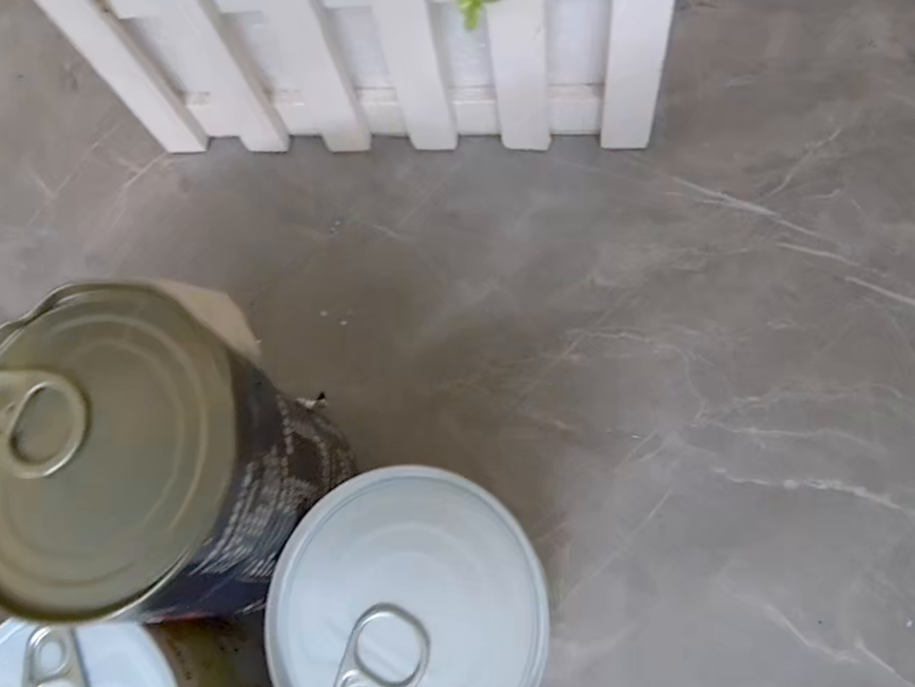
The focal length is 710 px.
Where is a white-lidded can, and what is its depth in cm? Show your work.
Location: (409, 579)
Edge pixels: (267, 627), (548, 627)
Span in the image = 548 - 267 = 281 px
Real span ≈ 7.4 cm
Distance from the camera = focal length · real span / span in the image = 710 · 7.4 / 281 = 18.7 cm
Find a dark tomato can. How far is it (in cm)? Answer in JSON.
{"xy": [135, 470], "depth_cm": 15.6}
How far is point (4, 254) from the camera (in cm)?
30.6
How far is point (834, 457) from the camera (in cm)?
23.8
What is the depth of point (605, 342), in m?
0.258
